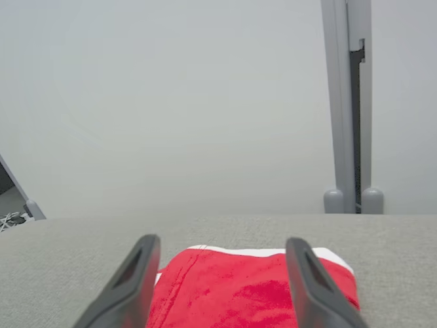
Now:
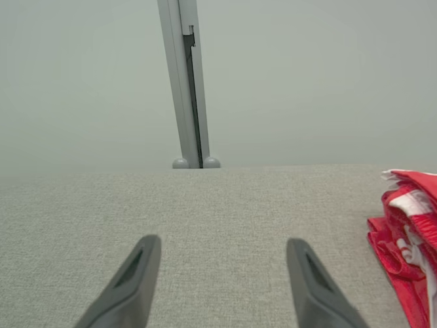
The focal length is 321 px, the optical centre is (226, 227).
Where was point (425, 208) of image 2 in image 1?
out of view
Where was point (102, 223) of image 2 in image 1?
hidden
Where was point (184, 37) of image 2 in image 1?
[351, 53]
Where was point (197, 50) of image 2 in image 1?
[366, 67]
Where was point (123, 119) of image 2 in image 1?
[273, 148]
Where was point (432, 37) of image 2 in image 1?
out of view
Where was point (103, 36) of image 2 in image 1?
[259, 63]
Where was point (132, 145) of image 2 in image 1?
[280, 175]
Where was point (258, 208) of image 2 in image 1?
out of view
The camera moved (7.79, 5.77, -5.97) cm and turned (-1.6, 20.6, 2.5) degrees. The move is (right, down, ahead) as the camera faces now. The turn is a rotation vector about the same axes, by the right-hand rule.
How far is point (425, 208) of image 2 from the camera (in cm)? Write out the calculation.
Match in image 1: out of view, so can't triangulate
Estimated depth ≈ 23.6 cm
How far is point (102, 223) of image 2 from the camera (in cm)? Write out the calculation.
Match in image 1: hidden, so can't triangulate
Estimated depth ≈ 33.5 cm
